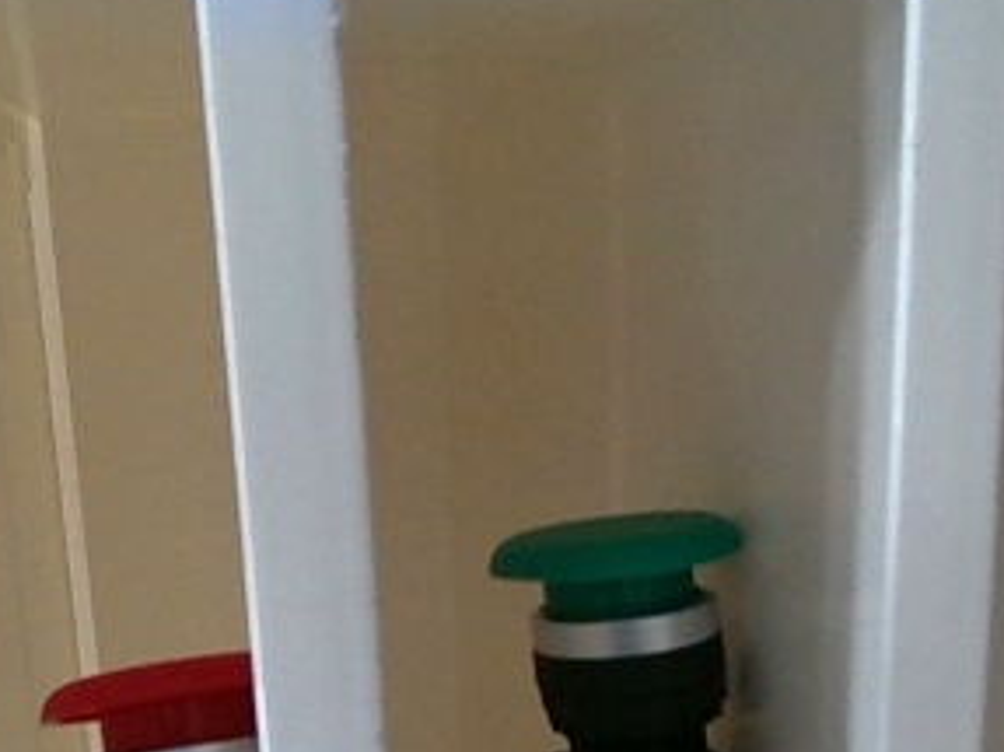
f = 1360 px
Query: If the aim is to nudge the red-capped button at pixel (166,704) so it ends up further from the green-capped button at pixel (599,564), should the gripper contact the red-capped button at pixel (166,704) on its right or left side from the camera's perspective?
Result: right
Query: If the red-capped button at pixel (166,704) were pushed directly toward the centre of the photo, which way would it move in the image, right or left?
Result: right
